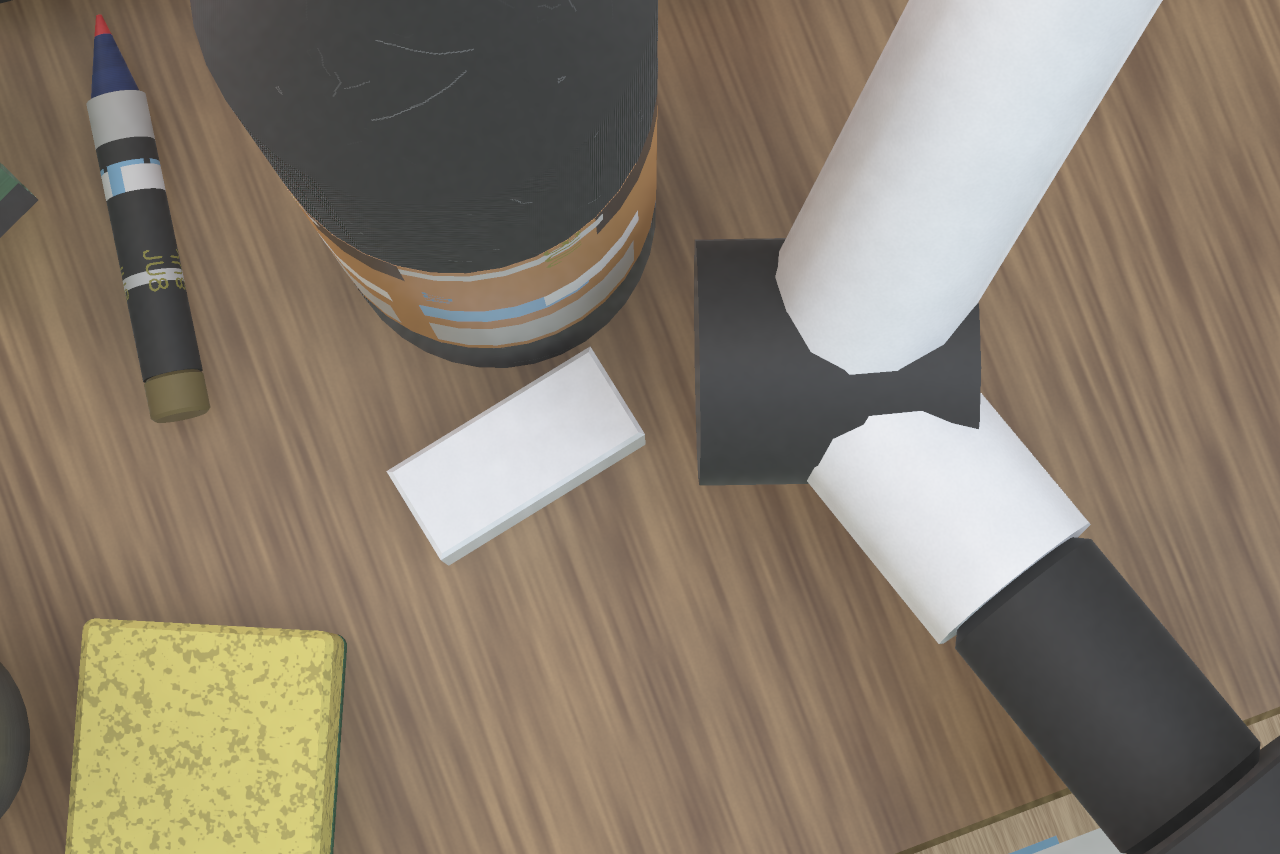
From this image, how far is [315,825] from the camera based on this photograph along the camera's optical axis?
65.9 cm

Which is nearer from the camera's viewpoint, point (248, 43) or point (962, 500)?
point (248, 43)

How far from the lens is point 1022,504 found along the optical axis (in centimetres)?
59.2

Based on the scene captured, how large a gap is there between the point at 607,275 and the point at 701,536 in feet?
0.319

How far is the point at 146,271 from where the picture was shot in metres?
0.691

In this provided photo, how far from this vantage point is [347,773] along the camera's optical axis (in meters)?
0.692

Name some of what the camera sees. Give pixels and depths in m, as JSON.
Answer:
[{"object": "marker", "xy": [144, 237], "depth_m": 0.692}]

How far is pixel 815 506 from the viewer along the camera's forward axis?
0.699 metres

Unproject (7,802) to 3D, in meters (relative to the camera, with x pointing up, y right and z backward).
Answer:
(-0.099, -0.166, -0.673)

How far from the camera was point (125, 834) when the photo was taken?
2.159ft

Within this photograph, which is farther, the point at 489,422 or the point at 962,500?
the point at 489,422

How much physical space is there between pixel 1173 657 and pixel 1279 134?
7.42 inches

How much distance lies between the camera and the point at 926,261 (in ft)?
1.854

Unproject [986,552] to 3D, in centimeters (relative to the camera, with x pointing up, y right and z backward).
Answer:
(-2.9, 8.0, -58.8)

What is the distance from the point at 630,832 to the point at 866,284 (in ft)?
0.625

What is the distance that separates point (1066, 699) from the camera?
0.585 metres

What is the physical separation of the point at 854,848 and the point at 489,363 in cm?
16.4

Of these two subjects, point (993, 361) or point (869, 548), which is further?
point (993, 361)
